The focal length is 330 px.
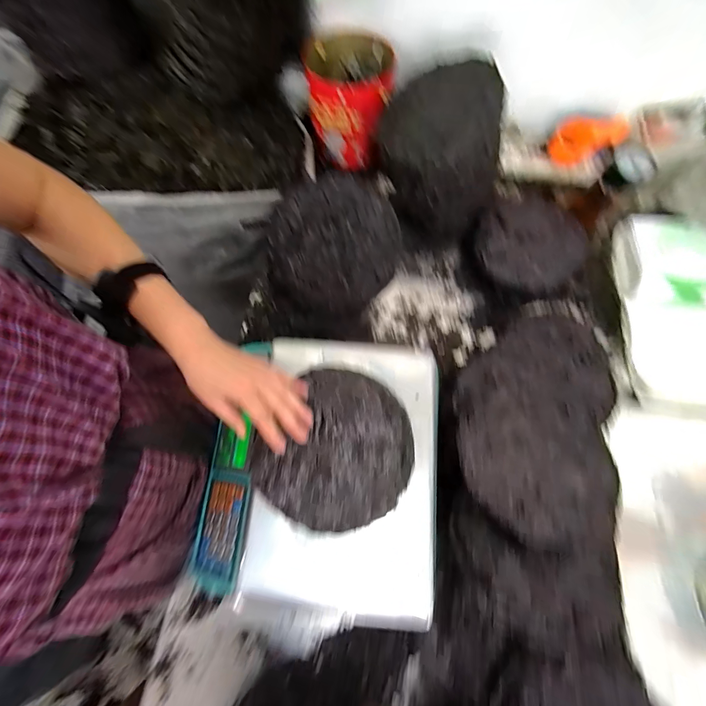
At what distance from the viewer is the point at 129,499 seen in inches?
12.40

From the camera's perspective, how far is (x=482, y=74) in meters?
0.54

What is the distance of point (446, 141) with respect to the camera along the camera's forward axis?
560 mm

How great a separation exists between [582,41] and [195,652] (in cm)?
142.4

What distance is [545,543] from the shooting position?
1.291ft

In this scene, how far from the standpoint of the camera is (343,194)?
520mm

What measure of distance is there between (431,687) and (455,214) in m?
0.79

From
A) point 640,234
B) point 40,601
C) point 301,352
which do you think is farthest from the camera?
point 640,234

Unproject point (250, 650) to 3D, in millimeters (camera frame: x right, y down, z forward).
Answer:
(-158, 459, 511)

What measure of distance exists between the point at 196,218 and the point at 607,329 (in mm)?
832

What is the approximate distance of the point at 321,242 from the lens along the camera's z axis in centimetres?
51.7

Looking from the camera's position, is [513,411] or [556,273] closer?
[513,411]

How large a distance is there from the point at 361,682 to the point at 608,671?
1.061 ft

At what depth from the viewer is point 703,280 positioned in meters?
0.65

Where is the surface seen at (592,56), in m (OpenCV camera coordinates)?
(0.573, -0.708, 0.790)

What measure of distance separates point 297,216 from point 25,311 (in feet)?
1.22

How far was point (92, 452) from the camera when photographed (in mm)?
263

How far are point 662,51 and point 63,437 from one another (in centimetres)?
125.4

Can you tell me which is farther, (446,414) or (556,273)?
(556,273)

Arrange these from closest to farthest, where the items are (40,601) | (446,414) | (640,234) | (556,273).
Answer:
1. (40,601)
2. (446,414)
3. (556,273)
4. (640,234)

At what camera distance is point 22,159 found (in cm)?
29.7

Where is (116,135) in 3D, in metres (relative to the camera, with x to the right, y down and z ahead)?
(-0.434, -0.399, 0.606)

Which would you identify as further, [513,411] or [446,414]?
[446,414]
